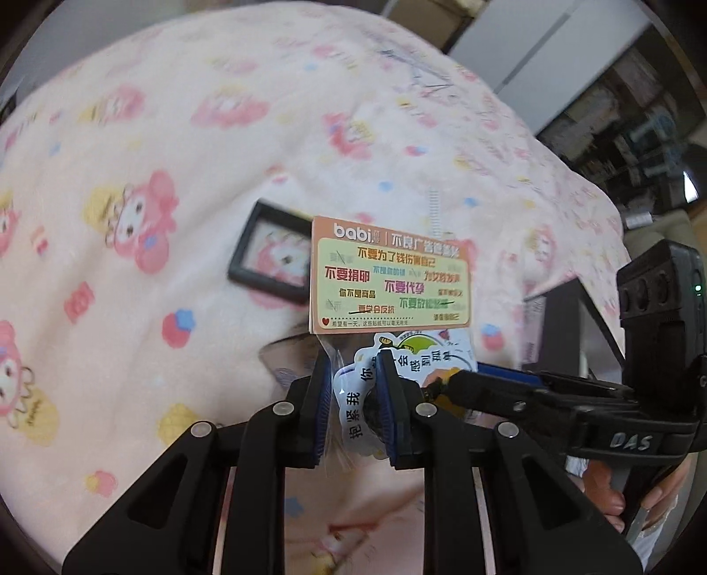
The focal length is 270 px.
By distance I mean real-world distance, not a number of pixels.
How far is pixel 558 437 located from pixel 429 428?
54 millimetres

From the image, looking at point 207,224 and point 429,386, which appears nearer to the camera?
point 429,386

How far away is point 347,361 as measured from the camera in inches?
4.82

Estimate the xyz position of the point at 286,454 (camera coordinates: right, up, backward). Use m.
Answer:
(-0.018, -0.045, -0.063)

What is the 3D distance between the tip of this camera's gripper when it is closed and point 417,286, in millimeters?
48

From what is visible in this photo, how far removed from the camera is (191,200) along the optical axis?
0.647 feet

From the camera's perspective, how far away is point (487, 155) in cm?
48.0

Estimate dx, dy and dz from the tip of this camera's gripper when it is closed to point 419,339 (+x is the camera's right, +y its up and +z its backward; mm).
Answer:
(33, 9, -1)

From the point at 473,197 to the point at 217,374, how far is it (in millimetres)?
388

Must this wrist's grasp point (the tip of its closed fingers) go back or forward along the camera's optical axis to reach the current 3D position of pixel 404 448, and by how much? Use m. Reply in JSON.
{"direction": "back", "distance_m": 0.067}

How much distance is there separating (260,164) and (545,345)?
14.62 inches

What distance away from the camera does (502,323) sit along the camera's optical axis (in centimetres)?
27.3

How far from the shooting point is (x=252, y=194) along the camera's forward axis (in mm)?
229

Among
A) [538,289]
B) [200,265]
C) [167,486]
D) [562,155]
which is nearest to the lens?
[167,486]

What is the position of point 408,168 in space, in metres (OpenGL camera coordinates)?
(0.078, 0.166, -0.347)

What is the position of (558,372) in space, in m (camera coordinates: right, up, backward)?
(0.219, -0.089, -0.218)

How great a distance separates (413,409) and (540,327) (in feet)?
0.983

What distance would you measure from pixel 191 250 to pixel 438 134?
445 mm

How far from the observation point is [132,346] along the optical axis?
14.5 centimetres

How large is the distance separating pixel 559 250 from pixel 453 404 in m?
0.453

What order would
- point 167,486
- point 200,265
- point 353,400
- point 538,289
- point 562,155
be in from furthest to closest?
1. point 562,155
2. point 538,289
3. point 200,265
4. point 353,400
5. point 167,486

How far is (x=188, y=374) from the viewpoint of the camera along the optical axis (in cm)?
16.0

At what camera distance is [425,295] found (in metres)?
0.135

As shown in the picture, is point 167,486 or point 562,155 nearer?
point 167,486

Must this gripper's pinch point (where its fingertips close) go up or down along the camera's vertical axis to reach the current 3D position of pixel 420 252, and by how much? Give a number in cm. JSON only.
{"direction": "up", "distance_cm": 5.3}

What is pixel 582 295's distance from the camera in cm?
27.1
